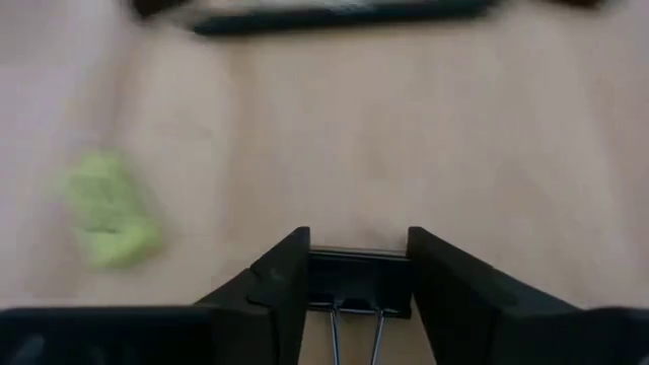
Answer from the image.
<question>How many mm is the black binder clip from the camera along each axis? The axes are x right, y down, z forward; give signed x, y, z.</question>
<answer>(9, 27, 95)</answer>
